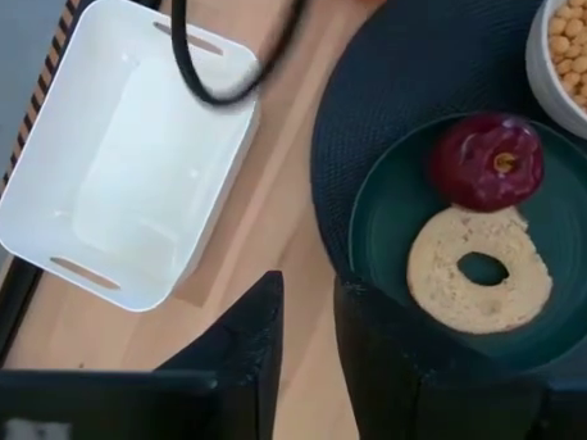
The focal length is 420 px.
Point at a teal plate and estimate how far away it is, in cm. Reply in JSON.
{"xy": [569, 213], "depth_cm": 31.9}
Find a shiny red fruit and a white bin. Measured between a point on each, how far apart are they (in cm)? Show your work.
Shiny red fruit: at (487, 155), depth ~ 26.2 cm
White bin: at (114, 196), depth ~ 36.1 cm
Difference across the image ~ 27.4 cm
Depth difference = 36.1 - 26.2 = 9.9 cm
Distance = sqrt(difference across the image**2 + depth difference**2) = sqrt(27.4**2 + 9.9**2) = 29.1 cm
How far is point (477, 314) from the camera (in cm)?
31.6
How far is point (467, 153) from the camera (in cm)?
26.7
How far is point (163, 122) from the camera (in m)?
0.361
